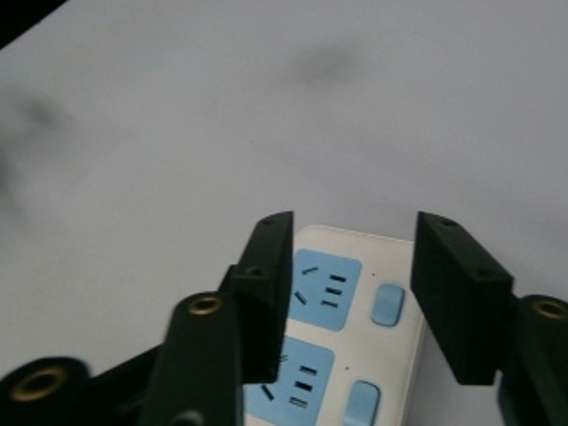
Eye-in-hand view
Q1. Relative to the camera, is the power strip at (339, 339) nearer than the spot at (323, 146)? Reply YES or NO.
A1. YES

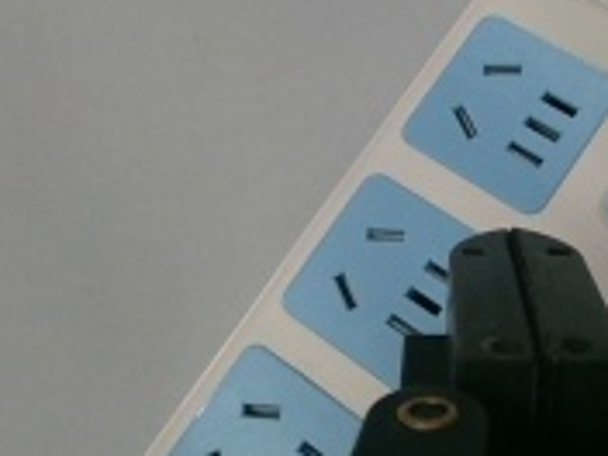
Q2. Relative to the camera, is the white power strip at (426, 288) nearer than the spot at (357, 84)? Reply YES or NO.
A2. YES

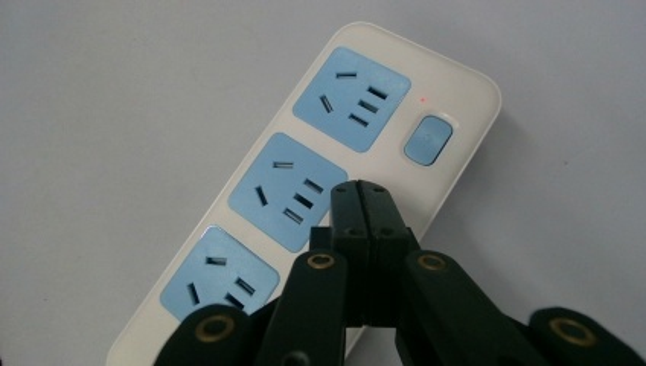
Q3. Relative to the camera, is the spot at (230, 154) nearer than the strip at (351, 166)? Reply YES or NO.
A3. NO

